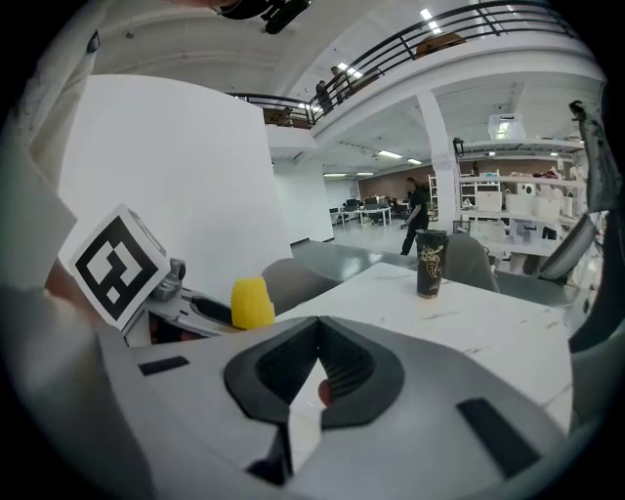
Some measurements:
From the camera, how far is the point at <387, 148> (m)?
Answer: 3.87 m.
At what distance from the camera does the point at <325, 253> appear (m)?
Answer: 3.37 m.
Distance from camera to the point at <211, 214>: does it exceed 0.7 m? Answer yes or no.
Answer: Yes.
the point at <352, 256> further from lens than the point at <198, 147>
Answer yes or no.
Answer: Yes.
